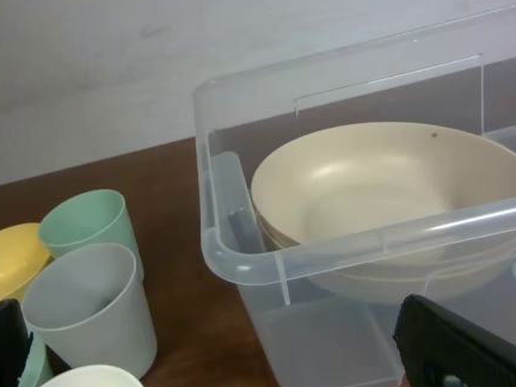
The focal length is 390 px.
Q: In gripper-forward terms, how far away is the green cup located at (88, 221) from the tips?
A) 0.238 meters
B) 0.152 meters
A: A)
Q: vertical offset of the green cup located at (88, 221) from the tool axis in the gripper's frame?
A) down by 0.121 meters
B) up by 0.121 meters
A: A)
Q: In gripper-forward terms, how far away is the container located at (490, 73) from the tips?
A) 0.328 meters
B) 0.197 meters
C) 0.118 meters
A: A)
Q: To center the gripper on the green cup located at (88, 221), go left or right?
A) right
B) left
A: B)
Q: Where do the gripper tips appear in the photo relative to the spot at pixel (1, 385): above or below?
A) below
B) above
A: B)
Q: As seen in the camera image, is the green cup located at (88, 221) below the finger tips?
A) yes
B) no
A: B)
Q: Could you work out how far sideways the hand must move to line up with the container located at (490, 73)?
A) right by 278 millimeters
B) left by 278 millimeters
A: A)
